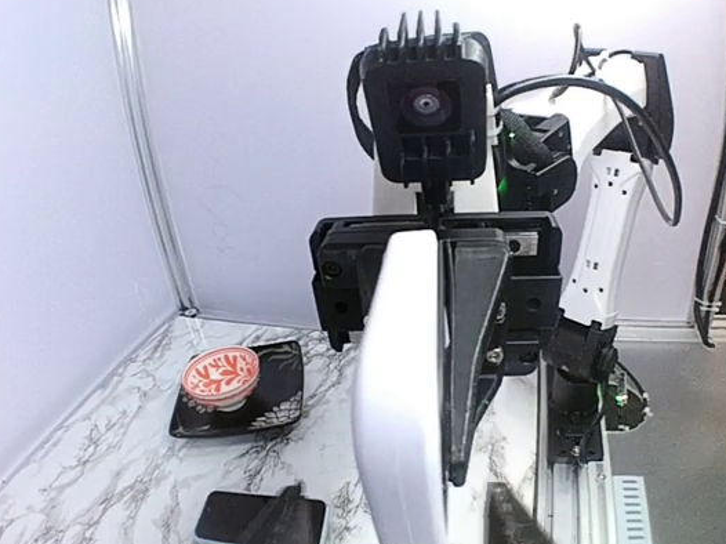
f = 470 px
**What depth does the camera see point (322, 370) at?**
70.6 cm.

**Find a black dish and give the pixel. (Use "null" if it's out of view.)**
(286, 381)

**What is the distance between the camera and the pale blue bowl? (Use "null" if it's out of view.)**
null

